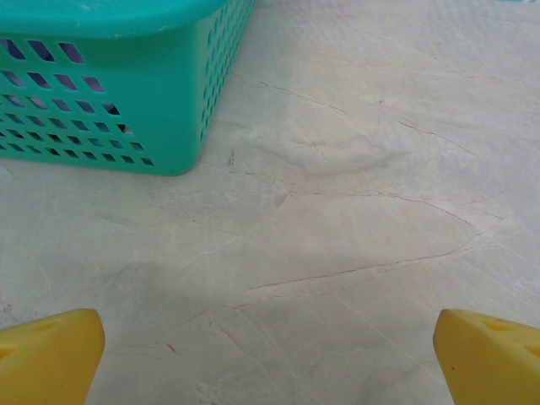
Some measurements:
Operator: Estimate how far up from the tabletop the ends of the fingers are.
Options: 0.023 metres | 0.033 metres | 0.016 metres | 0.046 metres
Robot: 0.046 metres
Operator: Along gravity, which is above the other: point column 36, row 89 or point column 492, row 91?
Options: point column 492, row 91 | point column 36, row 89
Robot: point column 36, row 89
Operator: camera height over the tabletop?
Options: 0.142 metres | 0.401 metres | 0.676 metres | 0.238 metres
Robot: 0.142 metres
